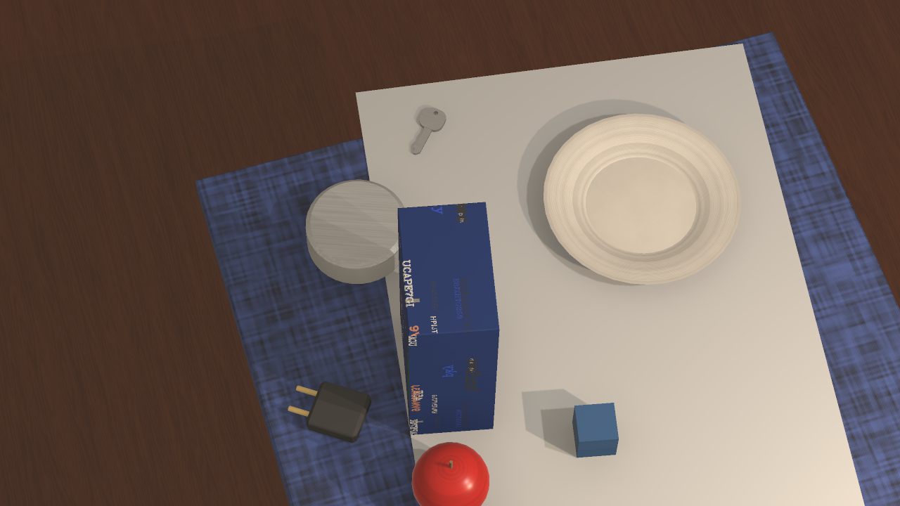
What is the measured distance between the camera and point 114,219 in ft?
9.238

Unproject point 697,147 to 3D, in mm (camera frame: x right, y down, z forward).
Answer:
(212, -91, 1880)

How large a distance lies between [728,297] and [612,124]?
0.185 meters

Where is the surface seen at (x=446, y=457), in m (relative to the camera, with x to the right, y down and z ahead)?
(-0.002, 0.158, 1.696)

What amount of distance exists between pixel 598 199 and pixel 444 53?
1.108 m

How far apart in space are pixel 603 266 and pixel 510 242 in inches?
3.31

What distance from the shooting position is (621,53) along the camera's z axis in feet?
9.660

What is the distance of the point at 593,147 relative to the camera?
74.07 inches

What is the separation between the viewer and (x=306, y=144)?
287.2cm

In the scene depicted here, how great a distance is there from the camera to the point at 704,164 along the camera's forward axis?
73.79 inches

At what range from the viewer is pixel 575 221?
1.848 metres

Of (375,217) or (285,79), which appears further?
(285,79)

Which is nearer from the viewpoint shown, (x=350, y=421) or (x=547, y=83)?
(x=350, y=421)

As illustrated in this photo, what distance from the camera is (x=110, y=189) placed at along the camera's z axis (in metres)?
2.837

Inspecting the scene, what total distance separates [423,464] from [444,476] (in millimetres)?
22

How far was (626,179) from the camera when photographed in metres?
1.876

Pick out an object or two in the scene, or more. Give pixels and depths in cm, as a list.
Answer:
- can (354,231): 181.4 cm
- block (595,430): 173.3 cm

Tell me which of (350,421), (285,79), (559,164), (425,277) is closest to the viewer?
(425,277)
